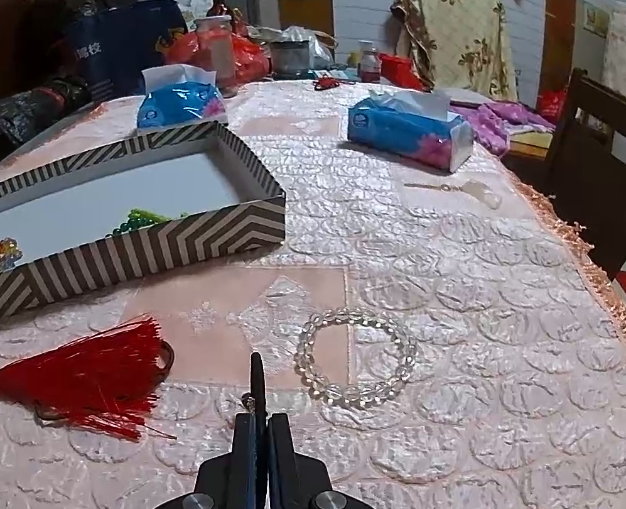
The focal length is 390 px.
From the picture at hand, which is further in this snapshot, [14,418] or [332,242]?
[332,242]

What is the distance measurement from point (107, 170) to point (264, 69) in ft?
1.81

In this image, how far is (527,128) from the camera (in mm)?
2031

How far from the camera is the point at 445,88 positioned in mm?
2560

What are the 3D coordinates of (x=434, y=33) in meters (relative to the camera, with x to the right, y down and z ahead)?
(0.927, -1.626, 2.397)

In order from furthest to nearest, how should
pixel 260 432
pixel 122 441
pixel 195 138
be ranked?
pixel 195 138, pixel 122 441, pixel 260 432

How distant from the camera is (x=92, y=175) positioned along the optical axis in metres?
0.38

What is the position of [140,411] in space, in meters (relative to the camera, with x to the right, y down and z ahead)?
(-0.080, 0.072, 0.158)

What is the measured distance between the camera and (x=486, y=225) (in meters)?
0.31

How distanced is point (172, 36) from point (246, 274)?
0.83 metres

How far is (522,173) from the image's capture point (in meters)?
1.74

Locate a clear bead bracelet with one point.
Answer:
(352, 356)

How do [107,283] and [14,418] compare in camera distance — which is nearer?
[14,418]

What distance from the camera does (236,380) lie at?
0.582 feet

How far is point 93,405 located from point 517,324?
24.6cm

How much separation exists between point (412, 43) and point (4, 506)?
9.894 ft

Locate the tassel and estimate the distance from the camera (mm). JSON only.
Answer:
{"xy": [85, 378], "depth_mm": 165}

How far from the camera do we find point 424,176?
0.40 m

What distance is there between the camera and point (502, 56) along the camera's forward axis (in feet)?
8.06
